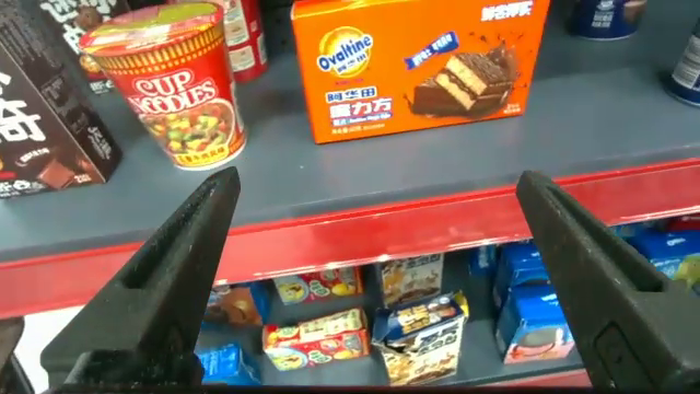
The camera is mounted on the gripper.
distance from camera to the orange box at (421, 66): 29.3 centimeters
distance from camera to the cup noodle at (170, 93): 26.6 centimeters
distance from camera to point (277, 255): 27.9 centimeters
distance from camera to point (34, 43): 26.3 centimeters
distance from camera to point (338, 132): 32.0 centimeters
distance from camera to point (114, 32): 26.5 centimeters
